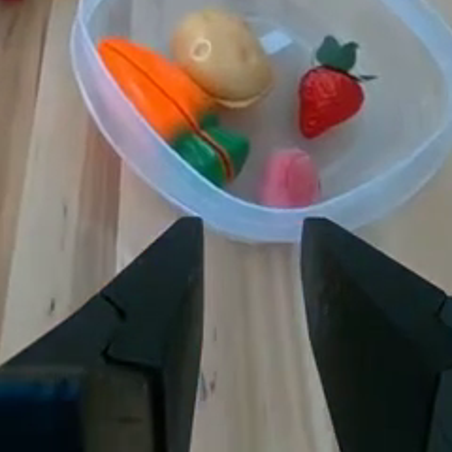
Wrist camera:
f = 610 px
Using pixel coordinates with the origin at the top-left corner, does the strawberry at (330, 87) have a smaller x value than the tan potato at (223, 59)?
1) no
2) yes

1

Which side of the strawberry at (330, 87), left or right in the camera view, faces away from the tan potato at (223, 59)?
1) right
2) left

1

